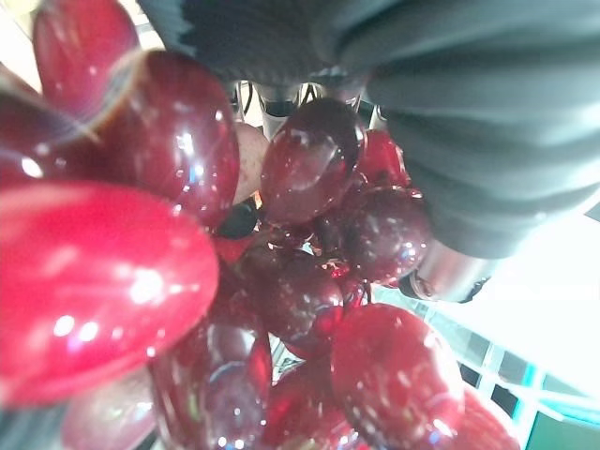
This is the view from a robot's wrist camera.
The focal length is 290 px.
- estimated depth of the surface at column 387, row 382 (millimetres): 70
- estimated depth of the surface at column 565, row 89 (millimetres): 39
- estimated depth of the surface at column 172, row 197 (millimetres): 67
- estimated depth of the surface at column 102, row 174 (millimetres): 64
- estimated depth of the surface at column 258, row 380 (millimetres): 73
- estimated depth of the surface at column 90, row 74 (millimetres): 63
